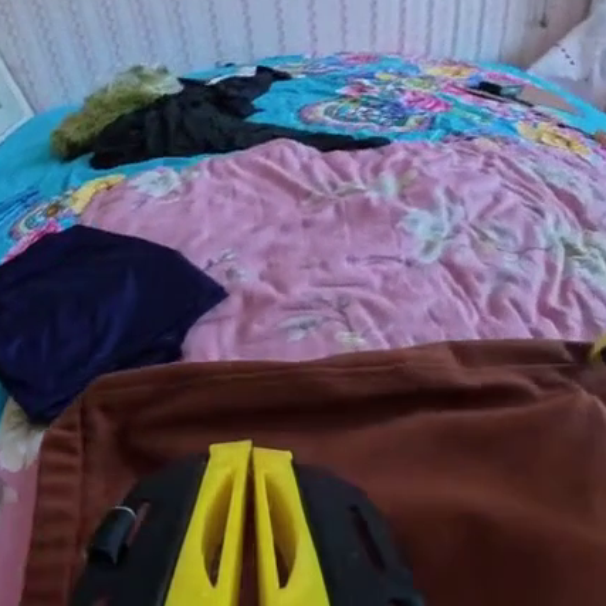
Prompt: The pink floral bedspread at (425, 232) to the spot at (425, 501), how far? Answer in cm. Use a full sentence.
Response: Going straight from the pink floral bedspread at (425, 232) to the spot at (425, 501) covers 40.4 cm.

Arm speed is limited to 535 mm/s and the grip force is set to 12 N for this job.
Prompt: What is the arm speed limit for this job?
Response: 535 mm/s

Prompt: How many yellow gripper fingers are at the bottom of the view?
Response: Two fingers.

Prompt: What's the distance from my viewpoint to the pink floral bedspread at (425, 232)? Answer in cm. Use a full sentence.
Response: The distance from the camera to the pink floral bedspread at (425, 232) comes out to 56.8 cm.

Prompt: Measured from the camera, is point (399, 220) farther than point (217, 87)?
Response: No.

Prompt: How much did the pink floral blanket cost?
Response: I can't tell the price of the blanket from the photo.

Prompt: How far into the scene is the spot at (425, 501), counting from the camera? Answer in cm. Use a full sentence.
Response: Looking through the camera, the spot at (425, 501) is about 25.2 cm away.

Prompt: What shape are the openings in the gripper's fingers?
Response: The openings are long, narrow ovals.

